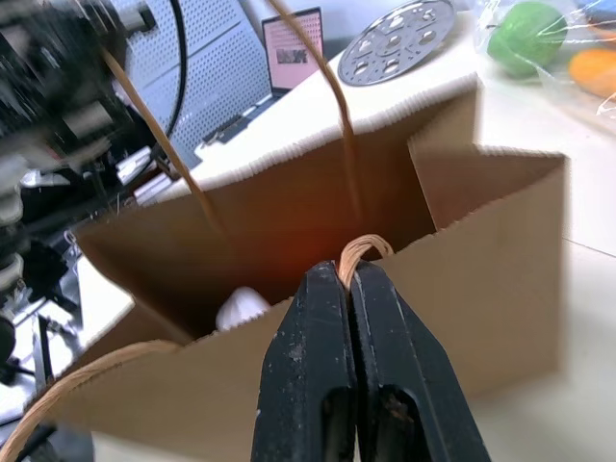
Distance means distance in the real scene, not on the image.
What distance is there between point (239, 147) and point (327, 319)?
622 millimetres

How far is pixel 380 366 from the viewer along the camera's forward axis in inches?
2.41

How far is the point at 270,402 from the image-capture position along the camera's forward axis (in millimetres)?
58

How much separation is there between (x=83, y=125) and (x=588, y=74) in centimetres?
40.0

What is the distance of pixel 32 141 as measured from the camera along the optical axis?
0.16 metres

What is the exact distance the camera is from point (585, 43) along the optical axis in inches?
13.23

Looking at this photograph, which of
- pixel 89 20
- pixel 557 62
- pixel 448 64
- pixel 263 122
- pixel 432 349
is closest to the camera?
pixel 432 349

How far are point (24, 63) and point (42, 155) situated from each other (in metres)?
0.04

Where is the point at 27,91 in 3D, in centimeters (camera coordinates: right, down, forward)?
(-10.7, -5.4, 14.6)

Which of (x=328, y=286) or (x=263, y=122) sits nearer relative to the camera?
(x=328, y=286)

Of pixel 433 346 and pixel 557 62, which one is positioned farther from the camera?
pixel 557 62

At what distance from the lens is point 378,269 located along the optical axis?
0.287ft

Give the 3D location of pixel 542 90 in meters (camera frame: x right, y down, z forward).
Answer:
(0.242, -0.141, 0.379)

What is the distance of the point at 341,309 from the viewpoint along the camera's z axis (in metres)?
0.07

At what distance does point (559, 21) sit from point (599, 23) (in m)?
0.03

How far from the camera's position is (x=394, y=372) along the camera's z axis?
0.06 meters

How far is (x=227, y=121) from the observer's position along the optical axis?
1065 millimetres

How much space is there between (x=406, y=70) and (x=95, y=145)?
1.554 feet

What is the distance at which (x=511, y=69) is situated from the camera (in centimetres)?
39.6

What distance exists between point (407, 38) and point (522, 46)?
229 millimetres

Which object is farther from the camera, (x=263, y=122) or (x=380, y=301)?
(x=263, y=122)

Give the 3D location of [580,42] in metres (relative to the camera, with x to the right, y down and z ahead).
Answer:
(0.251, -0.170, 0.339)

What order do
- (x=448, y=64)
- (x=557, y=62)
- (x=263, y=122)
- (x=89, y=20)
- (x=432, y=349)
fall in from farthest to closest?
(x=263, y=122) > (x=448, y=64) > (x=557, y=62) > (x=89, y=20) > (x=432, y=349)
